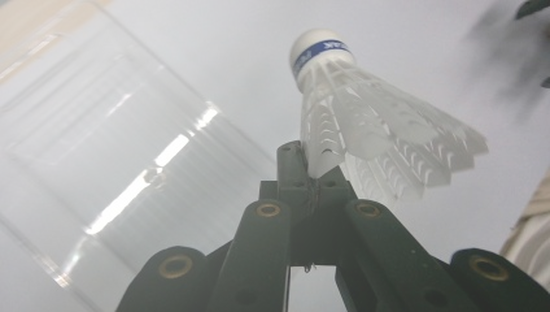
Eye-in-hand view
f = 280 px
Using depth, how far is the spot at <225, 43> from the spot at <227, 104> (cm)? 7.4
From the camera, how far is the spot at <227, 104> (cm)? 30.2
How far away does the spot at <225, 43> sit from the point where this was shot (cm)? 31.7
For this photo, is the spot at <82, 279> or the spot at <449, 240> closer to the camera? spot at <82, 279>
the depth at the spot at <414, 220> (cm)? 29.5
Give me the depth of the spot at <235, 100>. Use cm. 30.4
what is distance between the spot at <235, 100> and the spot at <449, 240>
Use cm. 27.1
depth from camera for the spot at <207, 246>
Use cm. 27.0
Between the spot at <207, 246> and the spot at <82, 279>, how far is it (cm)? 11.4
